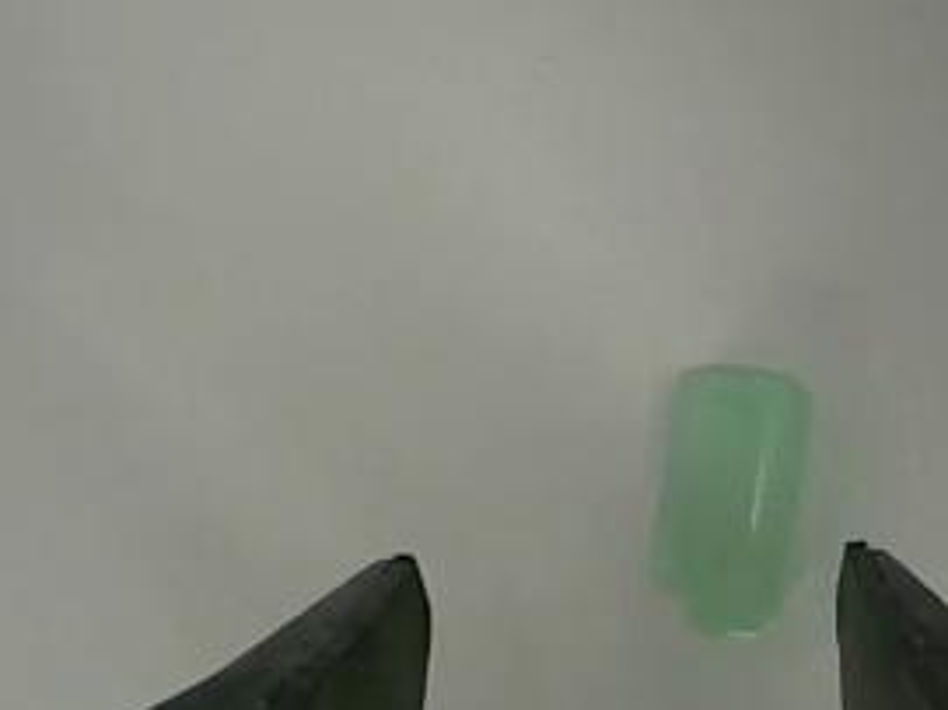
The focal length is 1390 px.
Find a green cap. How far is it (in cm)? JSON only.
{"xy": [736, 494], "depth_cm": 24.1}
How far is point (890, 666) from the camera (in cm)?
11.1
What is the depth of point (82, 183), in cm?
29.3
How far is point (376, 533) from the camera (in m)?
0.26
